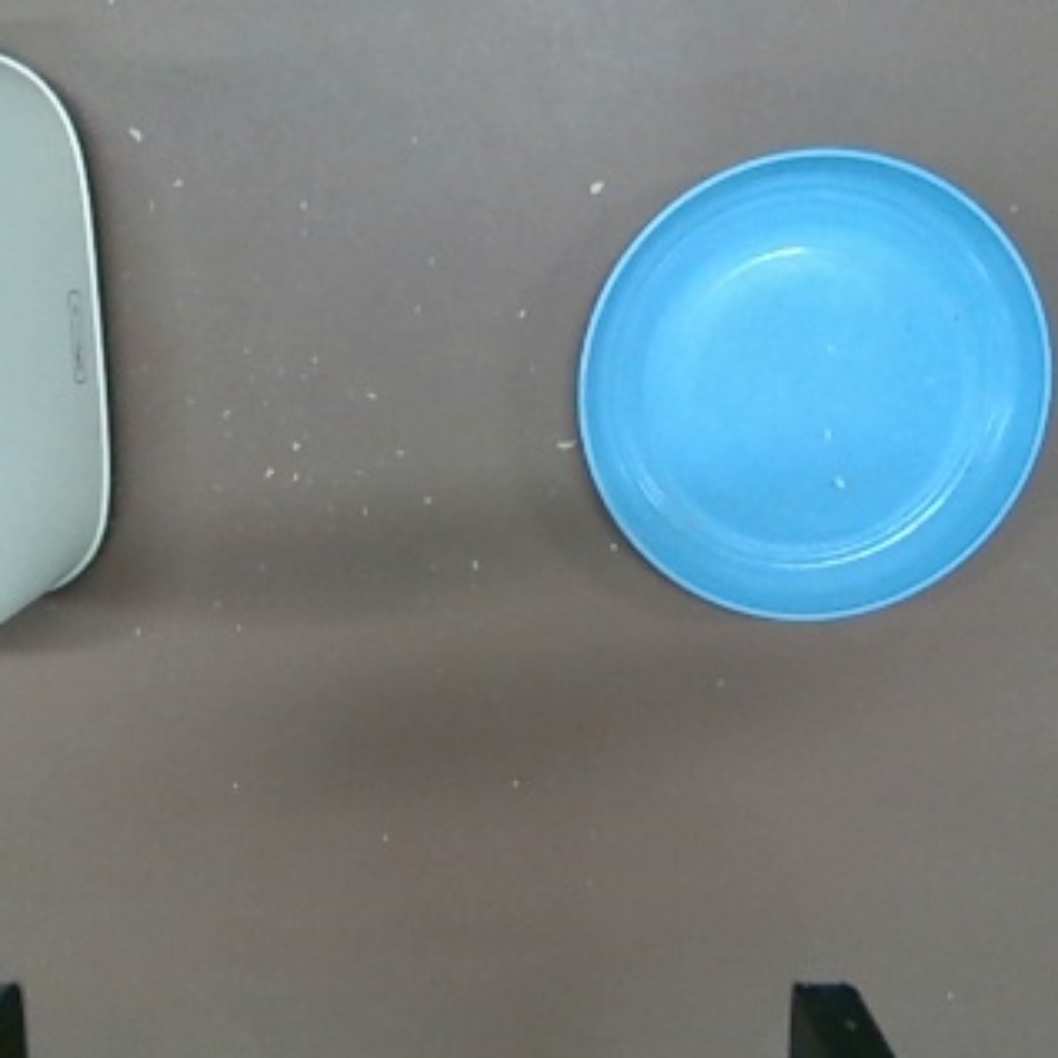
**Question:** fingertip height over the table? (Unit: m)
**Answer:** 0.421

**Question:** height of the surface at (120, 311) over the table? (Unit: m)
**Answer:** 0.000

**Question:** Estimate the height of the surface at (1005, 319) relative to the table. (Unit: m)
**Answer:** 0.016

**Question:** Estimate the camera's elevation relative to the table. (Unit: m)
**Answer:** 0.568

